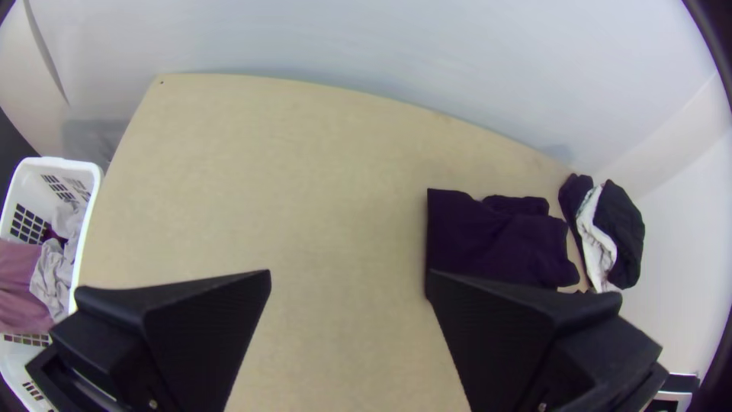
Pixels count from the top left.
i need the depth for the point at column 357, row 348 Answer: 302 mm
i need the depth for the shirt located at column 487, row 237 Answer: 360 mm
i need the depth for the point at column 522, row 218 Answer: 378 mm
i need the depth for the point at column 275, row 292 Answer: 306 mm
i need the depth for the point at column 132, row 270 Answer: 262 mm
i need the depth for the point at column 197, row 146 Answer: 348 mm
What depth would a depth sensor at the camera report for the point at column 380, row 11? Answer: 329 mm
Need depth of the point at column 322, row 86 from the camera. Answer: 448 mm
